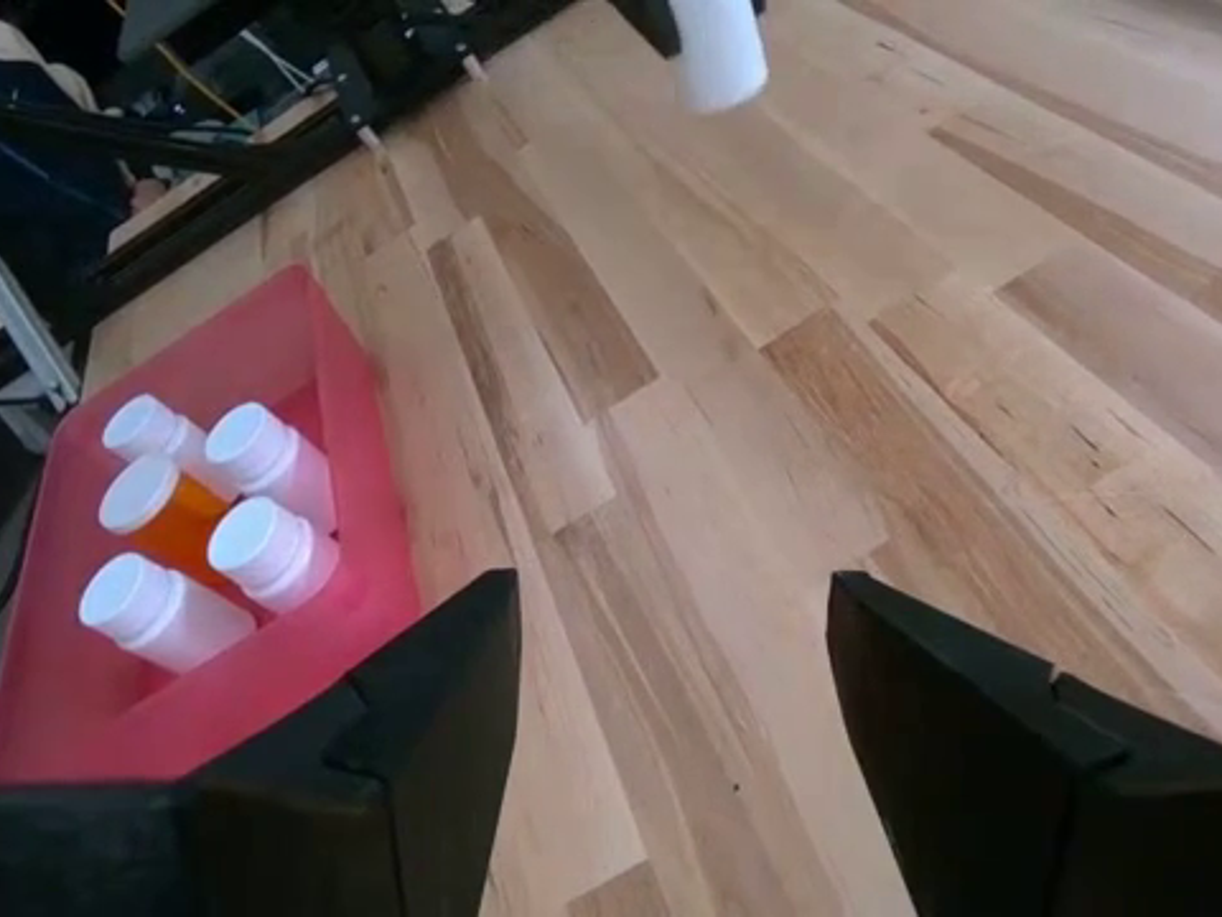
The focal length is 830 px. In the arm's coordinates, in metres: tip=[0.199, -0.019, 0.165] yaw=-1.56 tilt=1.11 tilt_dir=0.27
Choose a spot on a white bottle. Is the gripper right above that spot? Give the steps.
White bottle: pixel (161, 612)
Going straight down, the gripper lands at: (927, 887)
Offset right in the picture ≈ -0.289 m
Offset up in the picture ≈ 0.125 m
Picture right, in the arm's axes = (cos(yaw), sin(yaw)) = (cos(-1.56), sin(-1.56)) = (0.011, -1.000)
Picture up, in the arm's axes = (-sin(yaw), cos(yaw)) = (1.000, 0.011)
Move = offset right * picture right + offset up * picture up = -0.289 * (0.011, -1.000) + 0.125 * (1.000, 0.011) = (0.122, 0.290) m
Target = tip + move = (0.199, -0.019) + (0.122, 0.290) = (0.321, 0.271) m
Length of the move = sqrt(0.122^2 + 0.290^2) = 0.315 m
Lined up (within 0.02 m)? 0.315 >= 0.02, so no
